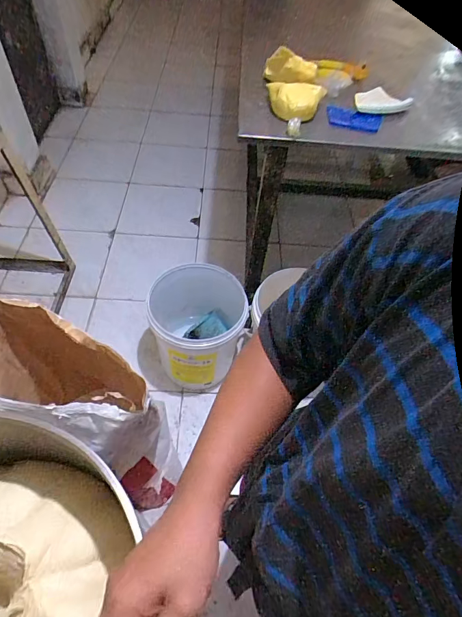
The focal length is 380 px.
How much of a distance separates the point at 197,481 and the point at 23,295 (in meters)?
1.653

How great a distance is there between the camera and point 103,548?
0.556 metres

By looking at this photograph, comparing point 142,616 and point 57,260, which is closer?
point 142,616

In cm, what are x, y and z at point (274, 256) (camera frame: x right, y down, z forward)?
(14.5, -17.2, 127.1)

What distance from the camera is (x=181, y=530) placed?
0.919 ft

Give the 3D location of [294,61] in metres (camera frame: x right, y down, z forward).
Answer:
(0.143, -0.558, 0.862)

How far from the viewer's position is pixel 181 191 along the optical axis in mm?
2131

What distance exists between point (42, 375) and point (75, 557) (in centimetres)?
60.1

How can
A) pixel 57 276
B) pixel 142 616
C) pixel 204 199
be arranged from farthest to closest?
pixel 204 199 > pixel 57 276 > pixel 142 616

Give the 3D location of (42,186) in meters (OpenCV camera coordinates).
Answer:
(-1.044, -0.676, 2.111)

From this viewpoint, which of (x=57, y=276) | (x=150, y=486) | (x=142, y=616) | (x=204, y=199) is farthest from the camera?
(x=204, y=199)

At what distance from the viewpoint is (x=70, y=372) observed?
1.082 meters

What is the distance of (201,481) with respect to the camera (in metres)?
0.307

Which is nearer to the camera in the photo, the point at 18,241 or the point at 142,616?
the point at 142,616

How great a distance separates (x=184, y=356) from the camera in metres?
1.235

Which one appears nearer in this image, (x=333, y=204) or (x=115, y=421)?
(x=115, y=421)

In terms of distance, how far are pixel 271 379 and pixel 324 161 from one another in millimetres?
760

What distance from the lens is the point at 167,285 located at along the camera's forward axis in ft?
4.322

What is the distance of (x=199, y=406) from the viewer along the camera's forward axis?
1.395 m

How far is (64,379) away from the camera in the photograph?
1078mm

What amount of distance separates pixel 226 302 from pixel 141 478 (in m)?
0.700

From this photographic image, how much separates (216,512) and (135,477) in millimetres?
862

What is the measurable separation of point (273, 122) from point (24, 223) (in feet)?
5.146
